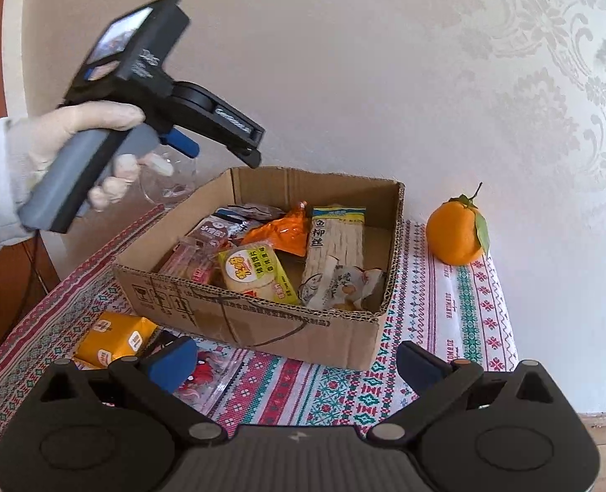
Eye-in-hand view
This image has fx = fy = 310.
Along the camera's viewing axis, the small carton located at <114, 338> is 22.4 cm out.
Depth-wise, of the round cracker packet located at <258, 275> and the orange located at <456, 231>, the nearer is the round cracker packet.
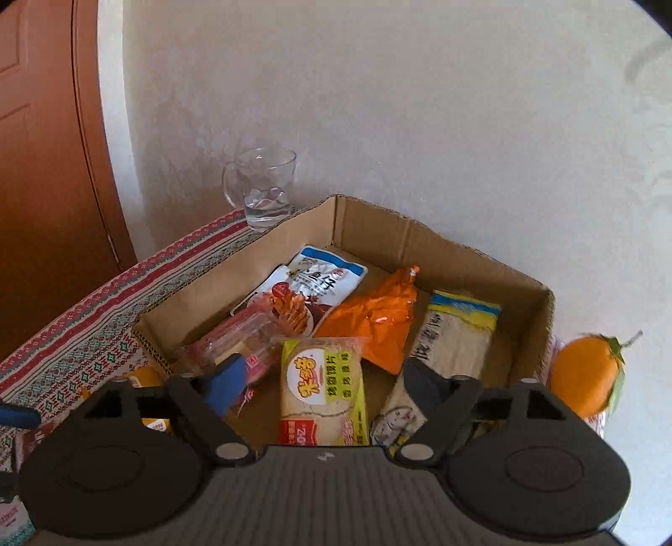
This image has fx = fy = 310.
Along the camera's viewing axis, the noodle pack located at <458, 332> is 24.9 cm out.
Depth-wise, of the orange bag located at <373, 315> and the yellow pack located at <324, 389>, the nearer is the yellow pack.
